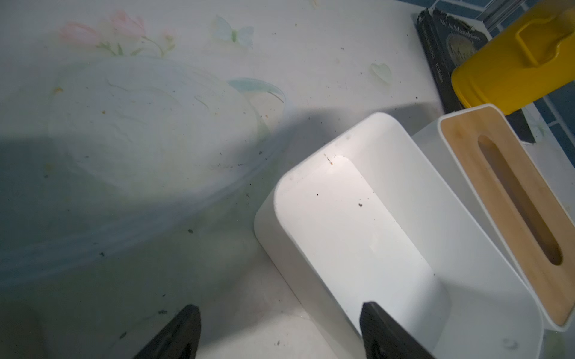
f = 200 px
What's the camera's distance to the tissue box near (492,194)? 16.7 cm.
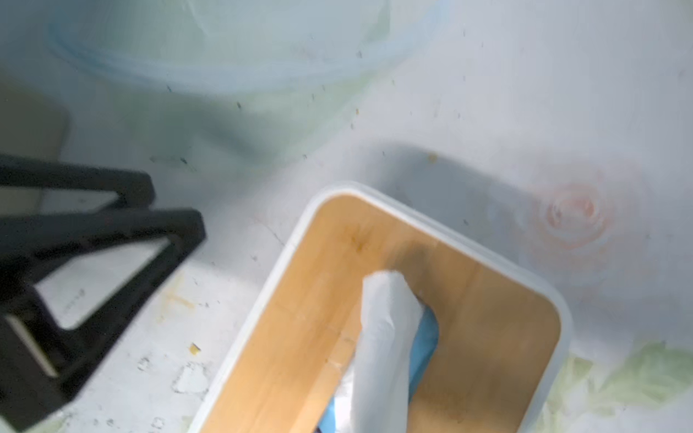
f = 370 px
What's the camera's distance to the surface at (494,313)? 14.3 cm.
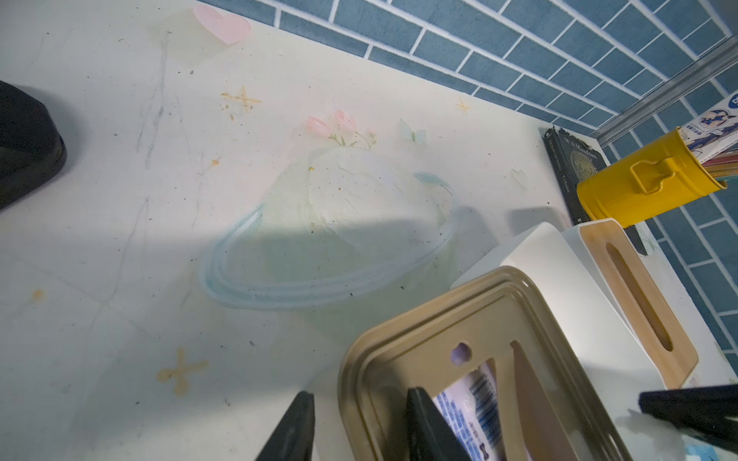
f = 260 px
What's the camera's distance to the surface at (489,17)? 35.7 cm.
